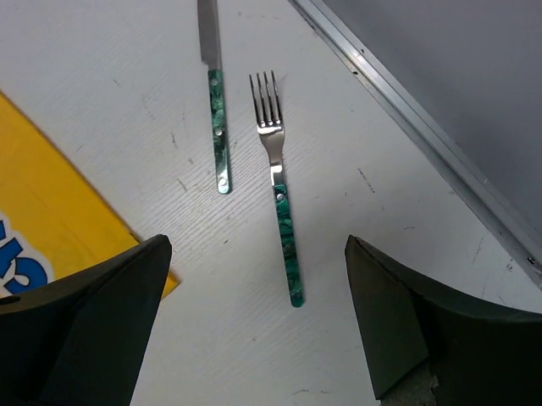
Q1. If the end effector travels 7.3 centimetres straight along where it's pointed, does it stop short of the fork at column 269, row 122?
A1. yes

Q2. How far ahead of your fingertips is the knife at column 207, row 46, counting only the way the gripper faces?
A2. 9.2 inches in the pointing direction.

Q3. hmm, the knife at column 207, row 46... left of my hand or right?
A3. My answer: left.

